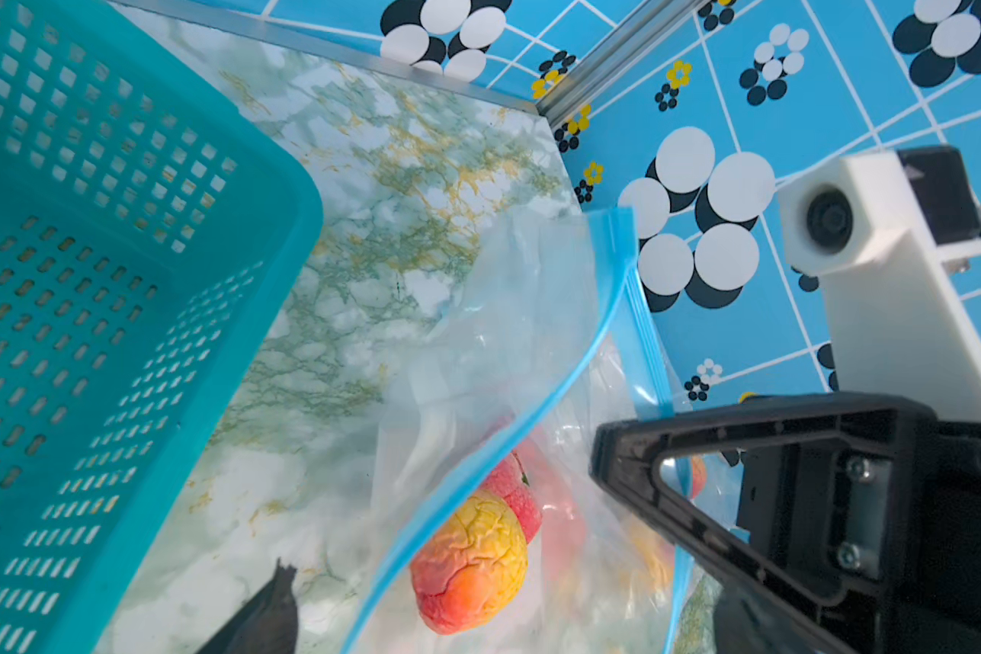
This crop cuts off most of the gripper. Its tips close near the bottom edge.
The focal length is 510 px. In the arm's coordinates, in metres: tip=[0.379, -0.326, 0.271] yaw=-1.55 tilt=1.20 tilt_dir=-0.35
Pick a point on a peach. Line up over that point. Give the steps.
Peach: pixel (467, 569)
Where the gripper would land: (142, 648)
Error right in the image ≈ 0.097 m
Error up in the image ≈ 0.029 m
Image right, in the arm's axes = (cos(yaw), sin(yaw)) = (cos(-1.55), sin(-1.55)) = (0.021, -1.000)
Image up, in the arm's axes = (-sin(yaw), cos(yaw)) = (1.000, 0.021)
Move = error right · image right + error up · image up = 0.097 · (0.021, -1.000) + 0.029 · (1.000, 0.021) = (0.031, -0.096) m
New position = tip + move = (0.379, -0.326) + (0.031, -0.096) = (0.410, -0.422) m
Length of the move = √(0.031² + (-0.096)²) = 0.101 m
Lined up before moving (within 0.02 m)? 0.101 ≥ 0.02, so no
